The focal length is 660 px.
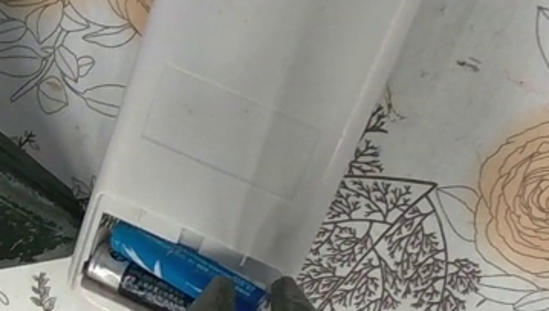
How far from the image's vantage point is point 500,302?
0.17 m

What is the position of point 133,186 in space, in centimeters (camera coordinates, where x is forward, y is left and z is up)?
(15.6, 3.3, -0.7)

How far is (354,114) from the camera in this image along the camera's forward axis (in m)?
0.14

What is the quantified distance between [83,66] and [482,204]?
105mm

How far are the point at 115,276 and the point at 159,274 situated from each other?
15 mm

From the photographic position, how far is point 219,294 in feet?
0.42

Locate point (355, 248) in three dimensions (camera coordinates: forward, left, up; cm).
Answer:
(16.8, -2.0, -2.4)

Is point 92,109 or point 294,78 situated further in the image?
point 92,109

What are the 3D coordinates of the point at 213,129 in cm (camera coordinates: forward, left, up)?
(14.9, 1.4, 0.6)

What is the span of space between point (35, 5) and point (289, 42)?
0.07m

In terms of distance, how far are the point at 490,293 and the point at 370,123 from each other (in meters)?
0.05

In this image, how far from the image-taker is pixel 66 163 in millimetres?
176

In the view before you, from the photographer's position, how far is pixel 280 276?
0.15 m

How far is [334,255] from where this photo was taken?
16.9 cm

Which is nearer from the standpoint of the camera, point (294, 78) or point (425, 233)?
point (294, 78)

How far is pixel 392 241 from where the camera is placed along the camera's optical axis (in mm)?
166

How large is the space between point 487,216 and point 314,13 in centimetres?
6.5

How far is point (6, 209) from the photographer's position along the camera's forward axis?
148mm

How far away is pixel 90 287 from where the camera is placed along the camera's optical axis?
0.544ft
